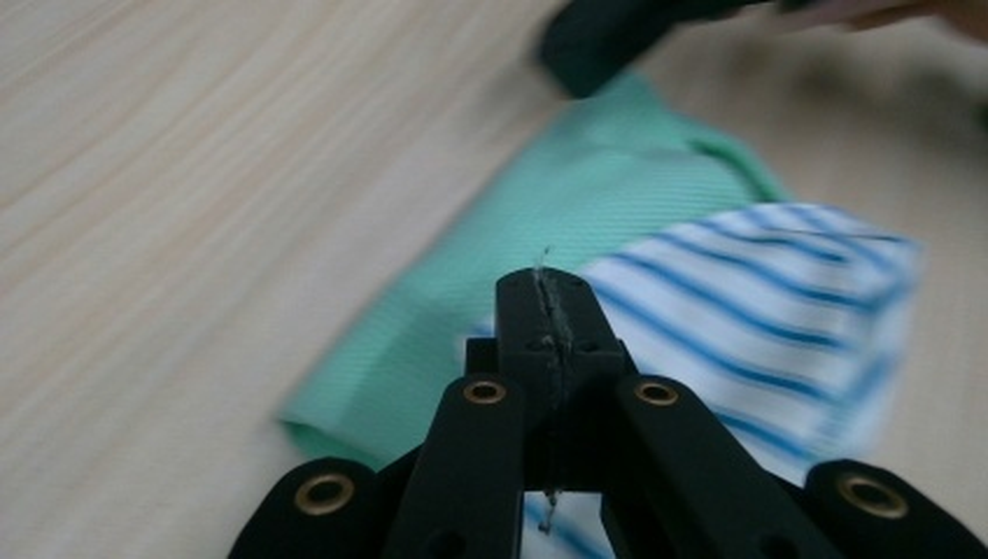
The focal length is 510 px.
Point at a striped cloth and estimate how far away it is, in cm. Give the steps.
Location: (756, 299)
Opposite edges: (611, 254), (890, 379)
Size in pixels = √((890 − 611)² + (379 − 254)²) = 306 px
Actual size ≈ 10.4 cm
Depth = focal length × actual size / size in pixels = 510 × 10.4 / 306 = 17.3 cm
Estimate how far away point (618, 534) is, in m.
0.070
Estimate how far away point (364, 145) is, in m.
0.181
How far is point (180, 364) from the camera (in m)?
0.142
